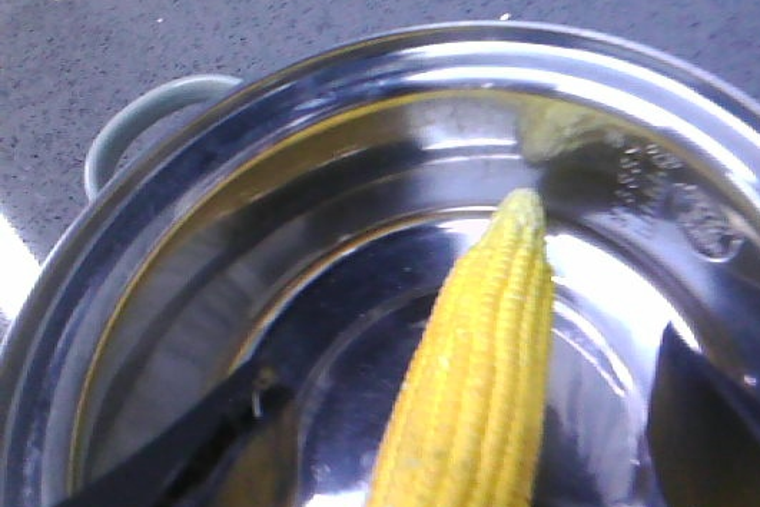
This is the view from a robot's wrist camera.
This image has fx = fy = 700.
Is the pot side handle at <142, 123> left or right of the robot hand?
left

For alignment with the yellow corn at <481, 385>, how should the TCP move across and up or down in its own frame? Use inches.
0.2in right, then 2.0in down

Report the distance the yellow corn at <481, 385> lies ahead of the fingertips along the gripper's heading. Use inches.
3.2in

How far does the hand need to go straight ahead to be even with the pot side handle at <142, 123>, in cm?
15.6cm

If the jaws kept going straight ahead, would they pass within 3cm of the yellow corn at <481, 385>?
no

